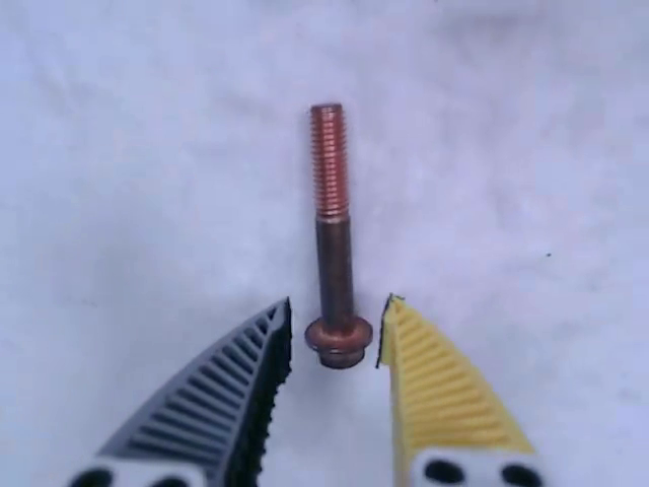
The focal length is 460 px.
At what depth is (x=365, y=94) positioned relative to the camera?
12.0cm

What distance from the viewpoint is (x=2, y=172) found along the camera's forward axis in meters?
0.134

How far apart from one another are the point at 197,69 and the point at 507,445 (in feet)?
0.365

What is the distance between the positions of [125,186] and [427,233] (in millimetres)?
90

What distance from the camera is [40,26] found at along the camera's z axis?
0.117 meters

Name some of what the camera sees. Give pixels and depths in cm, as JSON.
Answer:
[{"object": "bare copper bolt", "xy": [334, 233], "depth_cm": 12.8}]

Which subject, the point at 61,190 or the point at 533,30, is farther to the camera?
the point at 61,190

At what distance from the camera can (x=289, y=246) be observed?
139 mm

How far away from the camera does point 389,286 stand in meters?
0.144

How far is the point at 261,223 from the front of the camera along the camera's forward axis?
137 mm

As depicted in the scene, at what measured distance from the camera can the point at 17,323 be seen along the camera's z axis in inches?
6.13

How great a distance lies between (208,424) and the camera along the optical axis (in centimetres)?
8.5

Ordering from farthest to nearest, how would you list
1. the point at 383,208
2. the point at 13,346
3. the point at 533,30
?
the point at 13,346, the point at 383,208, the point at 533,30

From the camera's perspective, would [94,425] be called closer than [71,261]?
No

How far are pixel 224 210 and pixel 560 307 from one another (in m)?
0.108

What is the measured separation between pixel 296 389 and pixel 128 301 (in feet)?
0.211

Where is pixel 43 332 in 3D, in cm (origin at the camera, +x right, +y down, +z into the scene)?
(-9.7, 3.0, 15.7)

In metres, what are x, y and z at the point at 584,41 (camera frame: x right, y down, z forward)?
(0.064, -0.050, 0.113)
